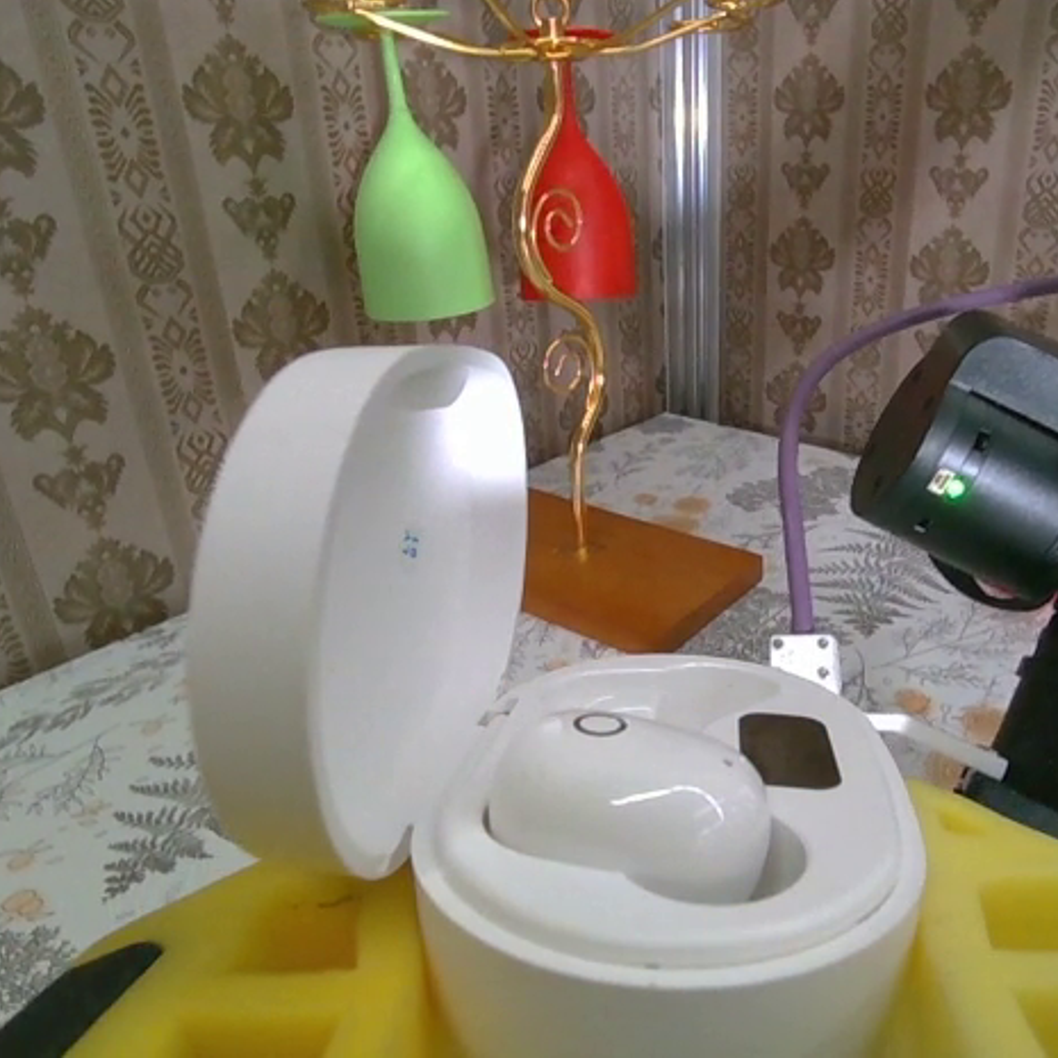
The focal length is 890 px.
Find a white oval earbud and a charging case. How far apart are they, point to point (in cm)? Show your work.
White oval earbud: pixel (656, 802), depth ~ 6.1 cm
Charging case: pixel (362, 551), depth ~ 6.5 cm
Difference in the image plane ~ 2.8 cm
Depth difference = 6.5 - 6.1 = 0.4 cm
Total distance = sqrt(difference in the image plane**2 + depth difference**2) = sqrt(2.8**2 + 0.4**2) = 2.8 cm
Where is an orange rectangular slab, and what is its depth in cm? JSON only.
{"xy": [645, 585], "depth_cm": 54.9}
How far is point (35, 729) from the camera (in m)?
0.452
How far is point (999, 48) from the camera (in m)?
0.665
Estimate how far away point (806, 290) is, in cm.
83.5
